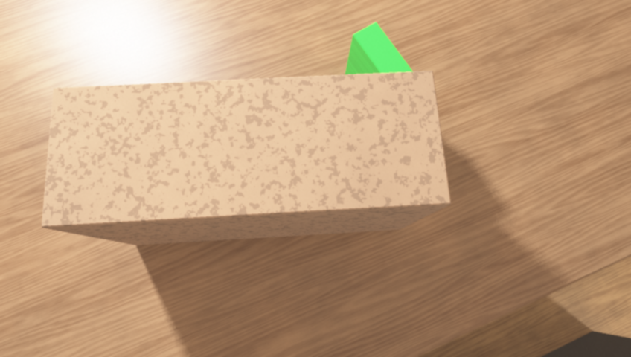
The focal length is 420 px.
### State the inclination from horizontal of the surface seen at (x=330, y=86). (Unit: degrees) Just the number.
0

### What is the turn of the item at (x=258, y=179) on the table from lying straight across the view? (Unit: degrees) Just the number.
4

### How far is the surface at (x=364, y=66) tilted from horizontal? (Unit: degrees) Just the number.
90

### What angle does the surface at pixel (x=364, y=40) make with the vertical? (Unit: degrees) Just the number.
89

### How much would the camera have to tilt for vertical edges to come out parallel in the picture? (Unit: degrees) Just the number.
77

